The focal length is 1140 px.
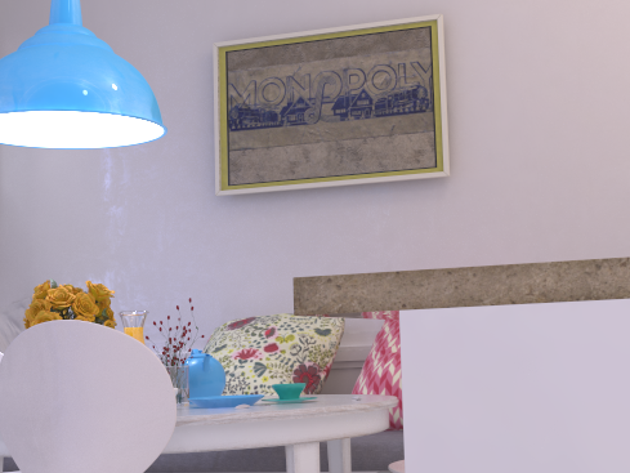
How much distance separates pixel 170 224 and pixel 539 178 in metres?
1.54

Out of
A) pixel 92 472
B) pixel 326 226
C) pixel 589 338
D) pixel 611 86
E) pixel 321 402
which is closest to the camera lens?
pixel 589 338

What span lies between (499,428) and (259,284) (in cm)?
336

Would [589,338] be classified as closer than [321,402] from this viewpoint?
Yes

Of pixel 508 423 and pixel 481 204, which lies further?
pixel 481 204

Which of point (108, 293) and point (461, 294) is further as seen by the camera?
point (108, 293)

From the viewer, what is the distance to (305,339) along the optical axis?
4178 mm

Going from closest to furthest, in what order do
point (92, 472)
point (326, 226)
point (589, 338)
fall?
1. point (589, 338)
2. point (92, 472)
3. point (326, 226)

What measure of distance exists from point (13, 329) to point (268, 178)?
132 cm

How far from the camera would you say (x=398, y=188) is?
440cm

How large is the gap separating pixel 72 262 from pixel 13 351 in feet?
8.02

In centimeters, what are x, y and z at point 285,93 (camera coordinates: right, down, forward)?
(-12, -57, 455)

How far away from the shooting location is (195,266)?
4712 mm

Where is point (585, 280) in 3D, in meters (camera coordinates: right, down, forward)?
(0.30, 0.05, 1.23)

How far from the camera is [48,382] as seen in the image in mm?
2454

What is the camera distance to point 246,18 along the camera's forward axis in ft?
15.5

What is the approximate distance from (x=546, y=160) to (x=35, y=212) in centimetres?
222

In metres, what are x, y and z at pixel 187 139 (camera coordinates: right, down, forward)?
(-0.52, -0.40, 4.78)

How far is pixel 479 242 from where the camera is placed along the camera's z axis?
426cm

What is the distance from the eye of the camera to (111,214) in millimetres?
4880

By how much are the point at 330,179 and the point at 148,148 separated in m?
0.86

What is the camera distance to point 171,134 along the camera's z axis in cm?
480

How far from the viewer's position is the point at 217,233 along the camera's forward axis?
4687mm
